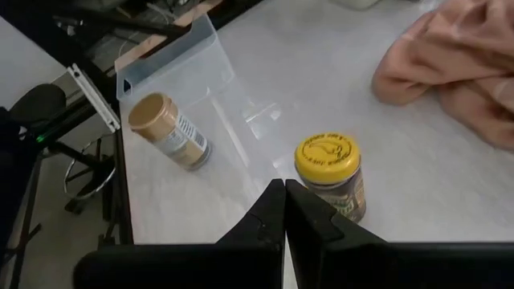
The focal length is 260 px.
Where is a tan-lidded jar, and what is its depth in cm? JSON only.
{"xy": [157, 121], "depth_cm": 31.0}
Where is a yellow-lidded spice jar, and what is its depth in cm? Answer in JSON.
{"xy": [327, 153], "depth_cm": 19.5}
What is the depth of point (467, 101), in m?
0.275
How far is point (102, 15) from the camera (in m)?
0.488
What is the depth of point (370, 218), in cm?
26.9
